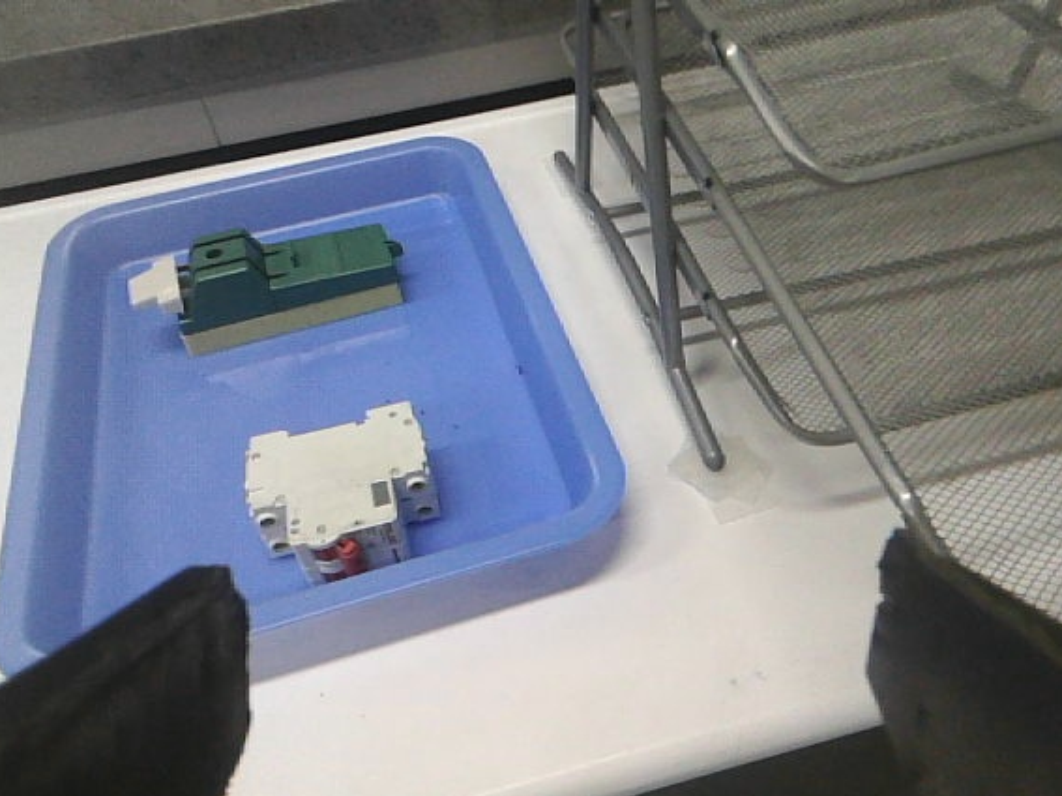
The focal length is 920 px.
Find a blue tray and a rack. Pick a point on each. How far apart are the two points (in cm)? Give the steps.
Blue tray: pixel (137, 429), depth ≈ 46.8 cm
Rack: pixel (954, 225), depth ≈ 50.8 cm
Offset in the image plane ≈ 44.4 cm
Depth offset = 50.8 − 46.8 = 4.0 cm
Total distance = √(offset in the image plane² + depth offset²) = √(44.4² + 4.0²) = 44.6 cm
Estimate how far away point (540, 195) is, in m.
0.588
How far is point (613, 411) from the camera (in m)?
0.457
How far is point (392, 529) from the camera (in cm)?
37.4
